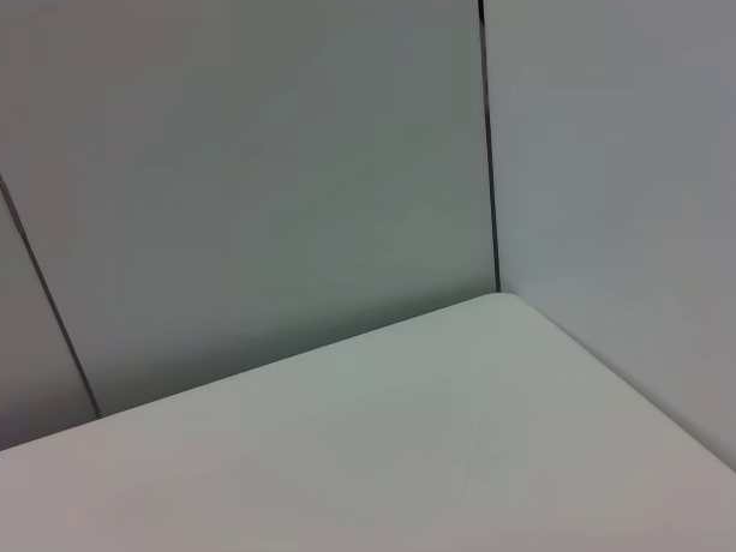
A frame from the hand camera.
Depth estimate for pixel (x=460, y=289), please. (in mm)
726 millimetres

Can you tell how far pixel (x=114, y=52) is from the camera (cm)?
52.7 centimetres

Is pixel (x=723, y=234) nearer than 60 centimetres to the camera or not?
yes

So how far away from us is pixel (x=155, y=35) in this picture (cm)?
53.1 centimetres

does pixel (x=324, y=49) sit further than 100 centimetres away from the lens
no

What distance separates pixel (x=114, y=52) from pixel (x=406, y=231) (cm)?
28.7 centimetres

